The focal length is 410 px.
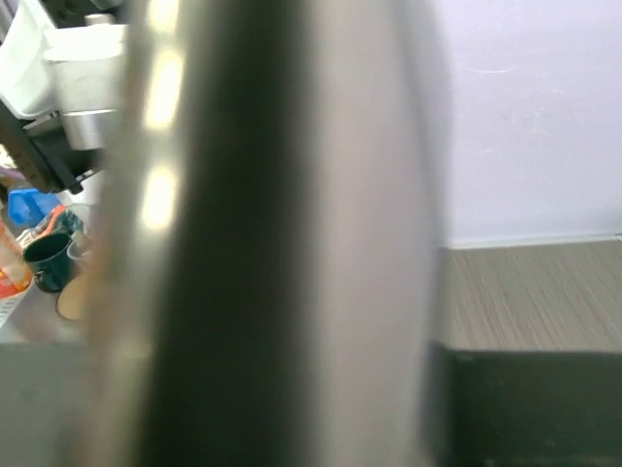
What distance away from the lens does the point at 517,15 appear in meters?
0.564

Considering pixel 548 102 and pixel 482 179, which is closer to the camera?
pixel 548 102

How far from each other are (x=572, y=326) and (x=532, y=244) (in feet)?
0.638

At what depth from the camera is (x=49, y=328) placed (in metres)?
0.701

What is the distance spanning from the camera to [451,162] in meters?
0.708

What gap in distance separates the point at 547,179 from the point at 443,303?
299mm

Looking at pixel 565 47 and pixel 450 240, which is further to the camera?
pixel 450 240

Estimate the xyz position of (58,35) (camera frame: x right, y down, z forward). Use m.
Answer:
(-0.158, -0.123, 0.250)

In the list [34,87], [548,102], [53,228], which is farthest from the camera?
[53,228]

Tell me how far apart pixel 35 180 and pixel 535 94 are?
680mm

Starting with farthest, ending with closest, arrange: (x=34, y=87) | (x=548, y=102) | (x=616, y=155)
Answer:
(x=616, y=155)
(x=548, y=102)
(x=34, y=87)

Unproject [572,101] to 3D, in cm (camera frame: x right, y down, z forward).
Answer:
(40.7, -20.5, 63.2)

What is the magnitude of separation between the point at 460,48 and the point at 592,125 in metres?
0.260

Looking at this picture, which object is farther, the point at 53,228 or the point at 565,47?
the point at 53,228

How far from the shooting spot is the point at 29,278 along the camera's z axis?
0.790 m

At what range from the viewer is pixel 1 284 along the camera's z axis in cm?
75.0

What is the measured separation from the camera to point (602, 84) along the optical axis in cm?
61.5

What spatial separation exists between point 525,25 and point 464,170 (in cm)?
23.4

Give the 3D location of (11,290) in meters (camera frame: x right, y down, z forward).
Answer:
(-0.577, 0.109, 0.766)

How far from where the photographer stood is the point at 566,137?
2.197ft

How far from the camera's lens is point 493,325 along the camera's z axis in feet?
2.009

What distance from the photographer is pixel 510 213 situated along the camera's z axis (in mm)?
768

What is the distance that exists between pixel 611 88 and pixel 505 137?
0.157 meters
